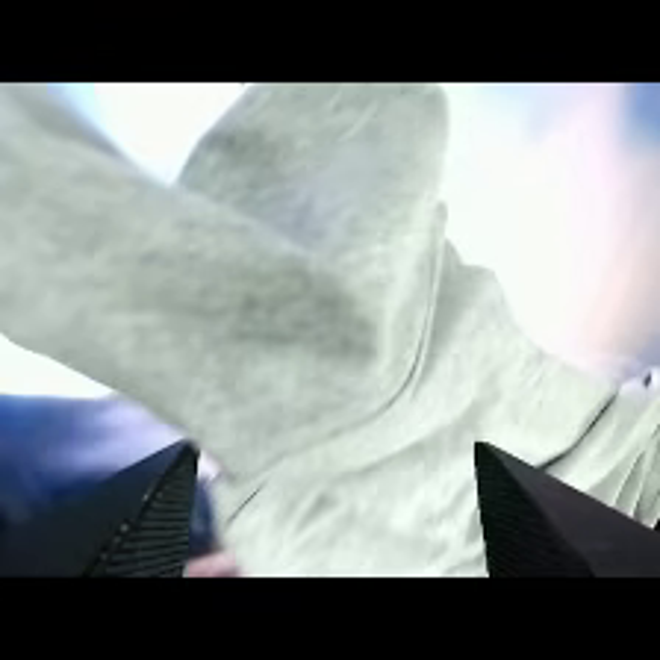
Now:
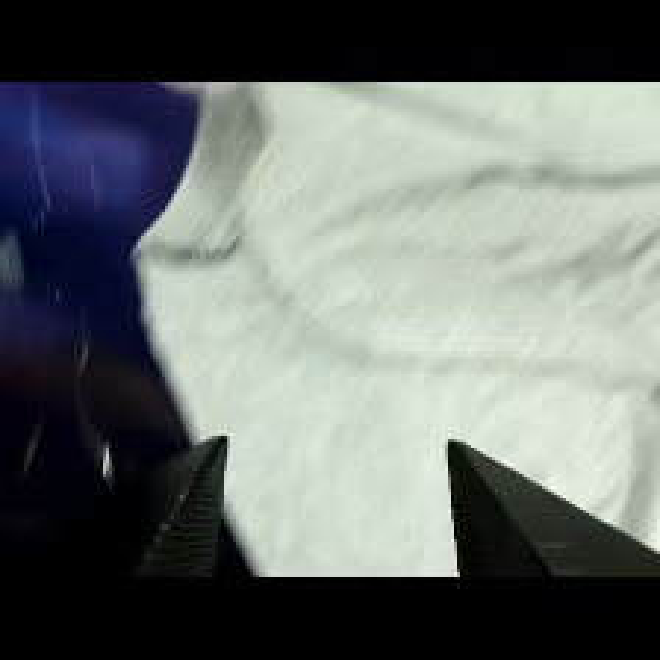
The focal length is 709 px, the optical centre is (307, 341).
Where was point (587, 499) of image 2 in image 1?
[249, 444]
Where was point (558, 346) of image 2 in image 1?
[200, 234]
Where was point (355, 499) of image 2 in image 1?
out of view
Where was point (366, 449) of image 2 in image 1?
out of view
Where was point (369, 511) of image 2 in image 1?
out of view
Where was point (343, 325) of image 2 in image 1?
out of view
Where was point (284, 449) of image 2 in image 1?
out of view
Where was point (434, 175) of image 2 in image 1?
out of view
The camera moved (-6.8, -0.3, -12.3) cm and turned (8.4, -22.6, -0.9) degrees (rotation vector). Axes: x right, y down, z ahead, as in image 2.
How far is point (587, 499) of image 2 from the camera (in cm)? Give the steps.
Same point in image 1: (249, 444)
Lens distortion: small
Without the rotation = (249, 444) rotated by (-8.4, 22.6, 0.9) degrees = (537, 564)
Parallax in y = 564 - 499 = 65 px
Pixels from centre = 564 - 341 = 223 px
Depth = (focal length * move down - pixels from centre * move ahead) / parallax = (709 * (-0.3) - 223 * (-12.3)) / 65 = (-212.7 - (-2742.9)) / 65 = 2530.2 / 65 = 38.9 cm
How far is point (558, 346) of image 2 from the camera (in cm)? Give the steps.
Same point in image 1: (200, 234)
Lens distortion: small
Without the rotation = (200, 234) rotated by (-8.4, 22.6, 0.9) degrees = (485, 340)
Parallax in x = 485 - 558 = -73 px
Pixels from centre = 485 - 307 = 178 px
Depth = (focal length * move right - pixels from centre * move ahead) / parallax = (709 * (-6.8) - 178 * (-12.3)) / (-73) = (-4821.2 - (-2189.4)) / (-73) = -2631.8 / (-73) = 36.1 cm
